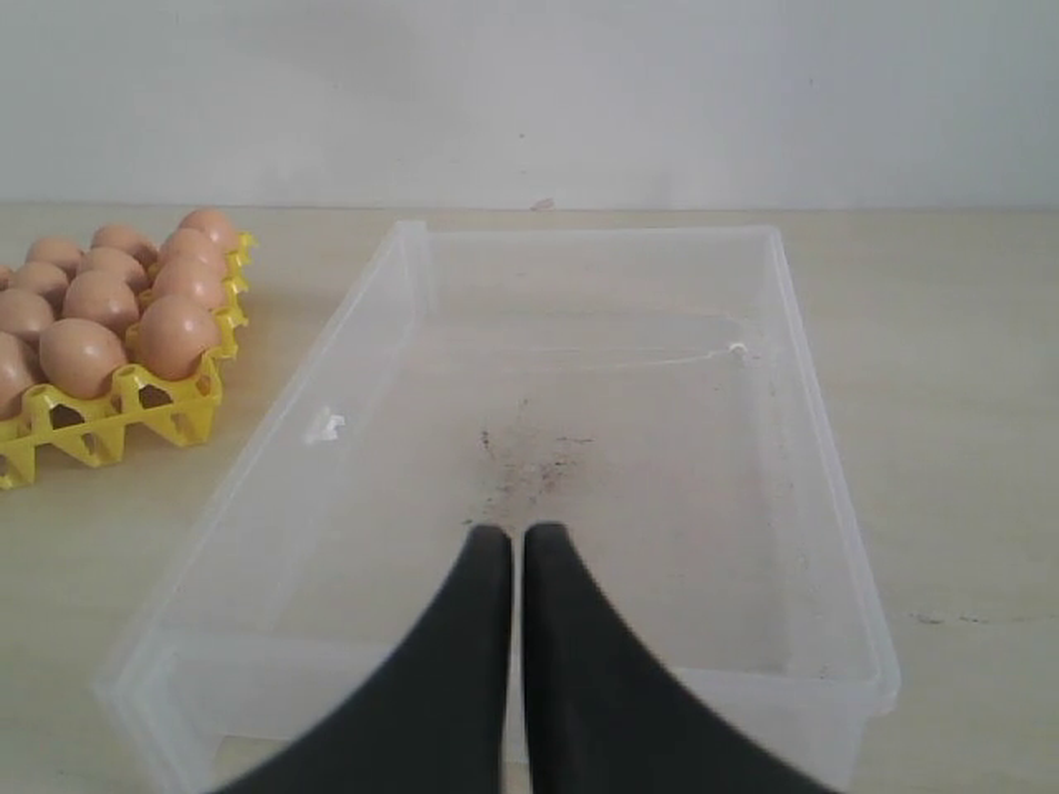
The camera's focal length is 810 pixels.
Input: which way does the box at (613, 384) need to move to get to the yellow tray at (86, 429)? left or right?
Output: Left.
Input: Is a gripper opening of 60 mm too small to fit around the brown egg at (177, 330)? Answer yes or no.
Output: No.
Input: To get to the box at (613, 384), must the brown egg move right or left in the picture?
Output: Right.
